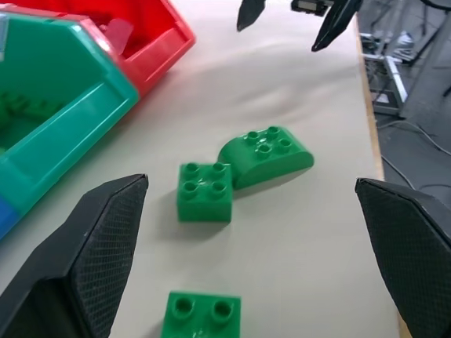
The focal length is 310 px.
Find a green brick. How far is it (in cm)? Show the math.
Pixel: (201, 322)
Endpoints: (164, 322), (239, 325)
Size in the image = √((239 - 164)² + (325 - 322)²) = 75 px
Real size ≈ 3.1 cm
Distance from the camera = focal length · real size / size in the image = 310 · 3.1 / 75 = 12.8 cm
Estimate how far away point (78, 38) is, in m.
0.22
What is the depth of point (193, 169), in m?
0.20
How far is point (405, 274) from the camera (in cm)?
7.4
